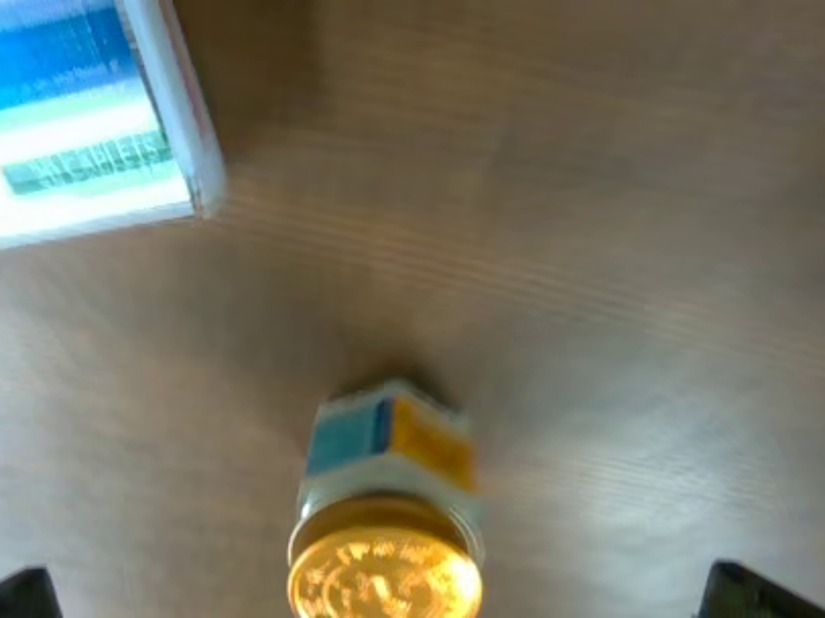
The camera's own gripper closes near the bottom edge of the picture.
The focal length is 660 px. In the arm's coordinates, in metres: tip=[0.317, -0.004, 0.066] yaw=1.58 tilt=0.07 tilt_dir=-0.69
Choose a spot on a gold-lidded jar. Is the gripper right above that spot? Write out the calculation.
Gold-lidded jar: pixel (387, 541)
Going straight down, the gripper lands at: (398, 347)
Error right in the image: about 0.000 m
Error up in the image: about -0.016 m
Image right, in the arm's axes = (cos(yaw), sin(yaw)) = (cos(1.58), sin(1.58)) = (-0.009, 1.000)
Image up, in the arm's axes = (-sin(yaw), cos(yaw)) = (-1.000, -0.009)
Move = error right * image right + error up * image up = 0.000 * (-0.009, 1.000) + (-0.016) * (-1.000, -0.009) = (0.016, 0.000) m
Goal = tip + move = (0.317, -0.004) + (0.016, 0.000) = (0.333, -0.004) m
Distance to move = sqrt(0.016^2 + 0.000^2) = 0.016 m
Lined up (within 0.02 m)? 0.016 < 0.02, so yes
